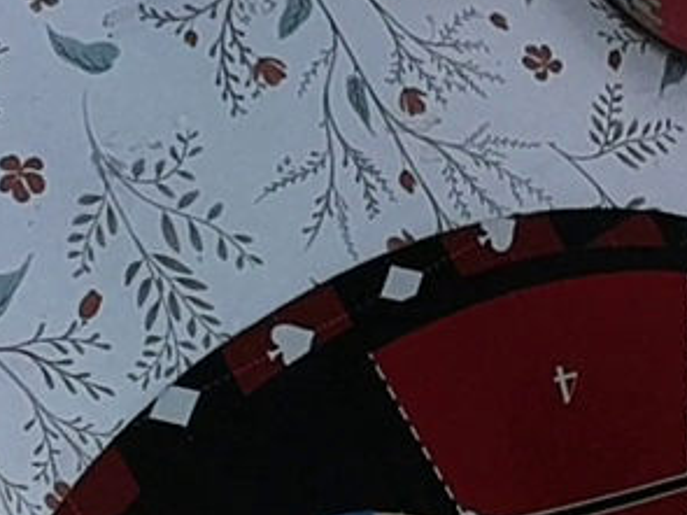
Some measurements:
Looking at this photo, what's the depth of point (x=126, y=31) (centimeters)? Digits only. 26.3
Camera distance of point (x=171, y=159) (centimeters)? Digits only. 25.6
Need the camera-distance difference: point (x=492, y=115) minus point (x=199, y=376). [centimeters] Digits only. 5.0
